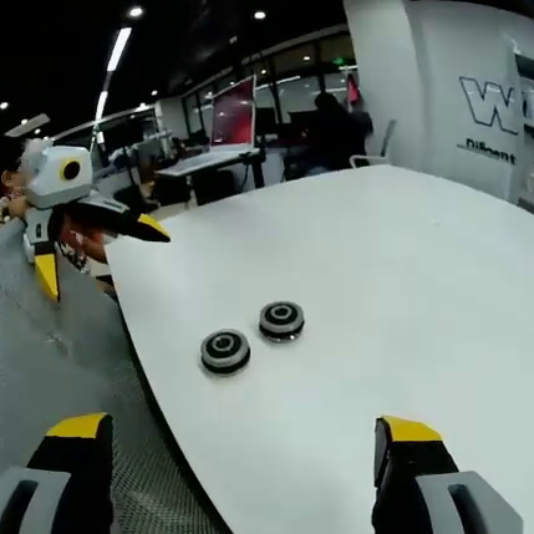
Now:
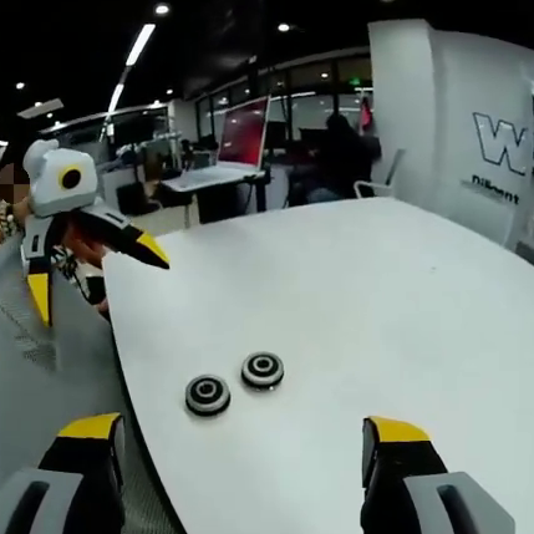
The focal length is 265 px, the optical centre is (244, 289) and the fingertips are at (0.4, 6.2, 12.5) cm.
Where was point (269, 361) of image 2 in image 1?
[287, 309]
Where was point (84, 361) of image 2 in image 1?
[93, 340]
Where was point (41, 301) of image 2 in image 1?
[49, 277]
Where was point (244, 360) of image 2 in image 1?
[261, 310]
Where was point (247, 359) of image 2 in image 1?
[263, 309]
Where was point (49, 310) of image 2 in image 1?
[57, 284]
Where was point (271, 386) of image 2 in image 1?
[292, 335]
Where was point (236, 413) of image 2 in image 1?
[256, 367]
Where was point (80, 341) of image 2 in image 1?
[89, 322]
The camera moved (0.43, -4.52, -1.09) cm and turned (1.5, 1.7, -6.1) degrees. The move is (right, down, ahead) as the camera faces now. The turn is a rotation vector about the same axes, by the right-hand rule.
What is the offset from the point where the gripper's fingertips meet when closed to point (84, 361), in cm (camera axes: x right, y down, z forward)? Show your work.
Same point in image 1: (93, 340)
Lens distortion: too large to triangulate
Depth by eye ≈ 25.7 cm
Right of the camera ≈ -18.5 cm
Down from the camera ≈ 8.3 cm
Offset = (right, down, depth) - fingertips = (-18.5, 8.3, 25.7) - (0.4, 6.2, 12.5) = (-18.9, 2.1, 13.2) cm
Would closing now pinch that exact spot? no
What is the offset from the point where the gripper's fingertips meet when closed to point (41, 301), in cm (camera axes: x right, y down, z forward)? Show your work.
Same point in image 1: (49, 277)
Lens distortion: too large to triangulate
Depth by eye ≈ 19.5 cm
Right of the camera ≈ -19.0 cm
Down from the camera ≈ 1.1 cm
Offset = (right, down, depth) - fingertips = (-19.0, 1.1, 19.5) - (0.4, 6.2, 12.5) = (-19.4, -5.1, 7.0) cm
Would closing now pinch that exact spot? no
